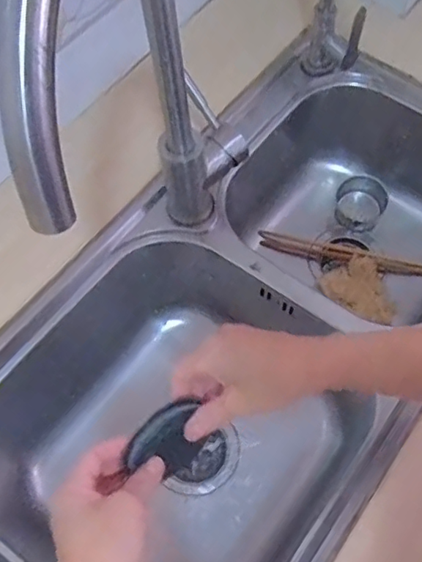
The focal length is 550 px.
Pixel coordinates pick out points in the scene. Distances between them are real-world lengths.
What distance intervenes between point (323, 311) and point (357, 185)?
0.956 ft

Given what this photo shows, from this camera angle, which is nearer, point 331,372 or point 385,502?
point 331,372

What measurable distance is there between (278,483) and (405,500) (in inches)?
8.73

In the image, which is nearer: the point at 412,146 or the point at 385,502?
the point at 385,502

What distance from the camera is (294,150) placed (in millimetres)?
785

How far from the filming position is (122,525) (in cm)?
36.6

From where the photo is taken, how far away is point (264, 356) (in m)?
0.401

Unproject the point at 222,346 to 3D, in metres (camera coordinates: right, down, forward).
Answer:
(0.010, 0.050, 0.404)

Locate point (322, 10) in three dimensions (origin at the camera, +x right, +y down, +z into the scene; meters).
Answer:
(0.132, -0.307, 0.646)

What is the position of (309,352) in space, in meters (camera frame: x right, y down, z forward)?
(0.074, 0.054, 0.394)

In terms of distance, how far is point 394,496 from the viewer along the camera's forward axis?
43.5cm

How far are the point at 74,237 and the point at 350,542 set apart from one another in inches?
16.44

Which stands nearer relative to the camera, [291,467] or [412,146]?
[291,467]

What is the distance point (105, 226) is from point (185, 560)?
38.5cm

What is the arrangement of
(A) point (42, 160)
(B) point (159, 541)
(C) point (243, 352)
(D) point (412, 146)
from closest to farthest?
(A) point (42, 160)
(C) point (243, 352)
(B) point (159, 541)
(D) point (412, 146)

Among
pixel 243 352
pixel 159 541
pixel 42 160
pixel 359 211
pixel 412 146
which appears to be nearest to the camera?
pixel 42 160

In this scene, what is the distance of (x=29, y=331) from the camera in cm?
59.8

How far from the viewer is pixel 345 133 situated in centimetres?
75.2

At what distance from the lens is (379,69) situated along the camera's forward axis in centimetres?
68.2

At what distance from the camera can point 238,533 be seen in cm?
61.6

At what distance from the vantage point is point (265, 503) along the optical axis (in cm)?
62.5

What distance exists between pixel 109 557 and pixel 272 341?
18.1 cm

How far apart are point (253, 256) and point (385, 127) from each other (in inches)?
11.18
